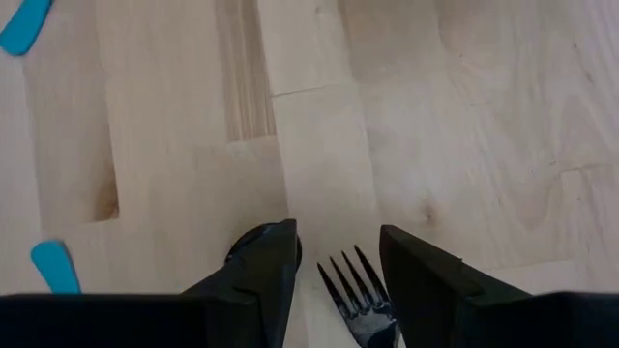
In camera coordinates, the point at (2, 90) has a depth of 18 centimetres.
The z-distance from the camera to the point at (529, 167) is 16 centimetres.
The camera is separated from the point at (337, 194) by 16 centimetres.
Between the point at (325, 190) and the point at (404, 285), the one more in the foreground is the point at (404, 285).
